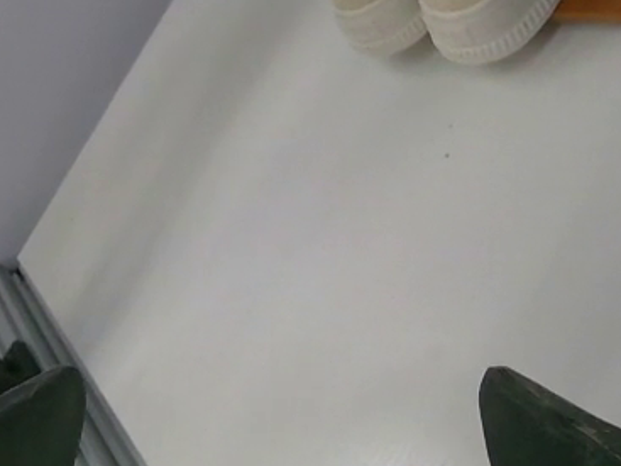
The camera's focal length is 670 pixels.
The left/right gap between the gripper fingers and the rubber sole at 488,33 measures 12 centimetres right.
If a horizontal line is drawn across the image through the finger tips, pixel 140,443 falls below it.
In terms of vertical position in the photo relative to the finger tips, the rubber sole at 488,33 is further up.
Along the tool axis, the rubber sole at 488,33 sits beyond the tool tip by 31 centimetres.
